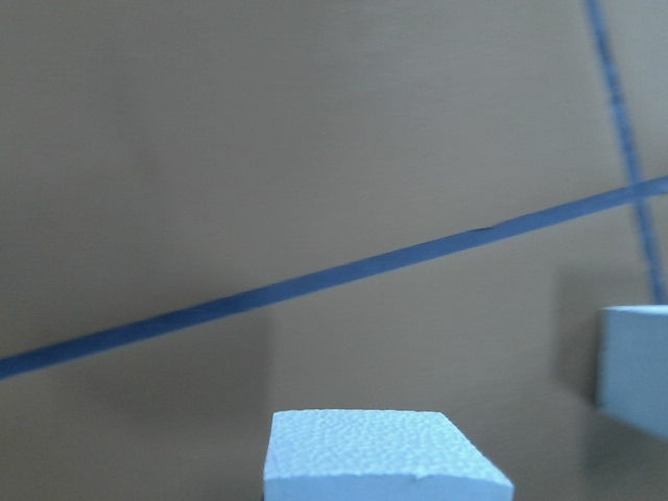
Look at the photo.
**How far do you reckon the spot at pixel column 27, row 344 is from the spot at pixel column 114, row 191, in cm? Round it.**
about 8 cm

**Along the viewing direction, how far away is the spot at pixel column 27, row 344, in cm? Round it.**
about 23 cm

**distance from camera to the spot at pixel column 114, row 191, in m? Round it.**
about 0.23 m

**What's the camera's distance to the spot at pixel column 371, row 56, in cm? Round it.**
about 26 cm

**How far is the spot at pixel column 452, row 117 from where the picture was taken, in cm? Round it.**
about 27 cm

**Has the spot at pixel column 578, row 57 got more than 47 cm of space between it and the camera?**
no

